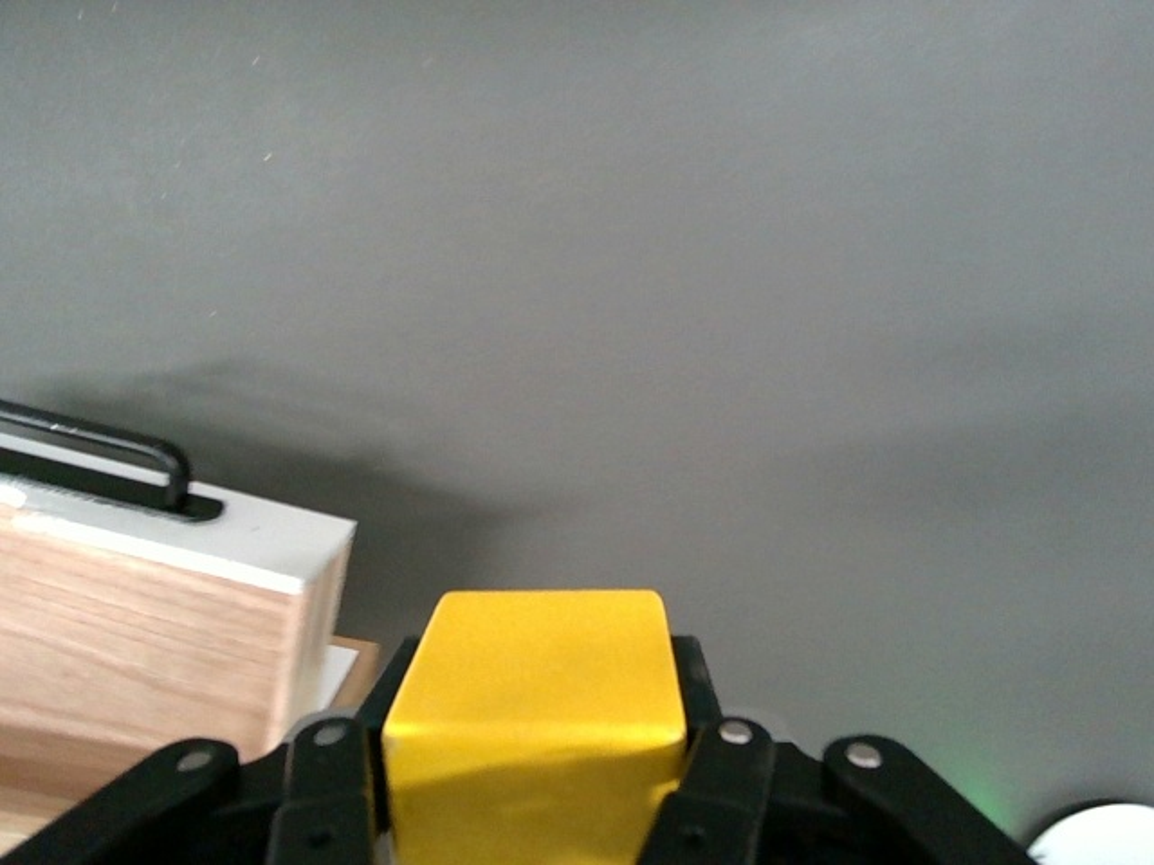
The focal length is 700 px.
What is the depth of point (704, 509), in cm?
52.2
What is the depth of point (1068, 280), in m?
0.47
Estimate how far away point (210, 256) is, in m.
0.47
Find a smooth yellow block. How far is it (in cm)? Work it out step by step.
Position in the image: (534, 725)
Opposite edges: (384, 728), (684, 728)
Apparent size = 684 - 384 = 300 px
Actual size ≈ 4.9 cm
Depth = focal length * actual size / apparent size = 700 * 4.9 / 300 = 11.4 cm
